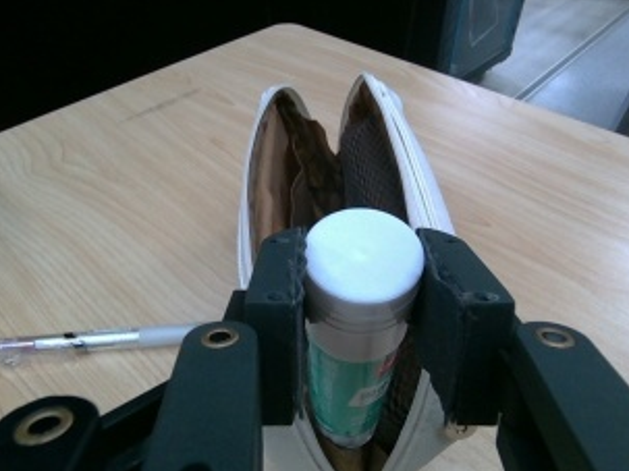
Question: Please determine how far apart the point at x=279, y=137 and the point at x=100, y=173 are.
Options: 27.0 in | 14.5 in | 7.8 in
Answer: 7.8 in

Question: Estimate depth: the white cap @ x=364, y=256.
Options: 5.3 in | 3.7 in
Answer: 3.7 in

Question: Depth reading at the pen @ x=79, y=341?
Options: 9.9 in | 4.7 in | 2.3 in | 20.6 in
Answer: 9.9 in

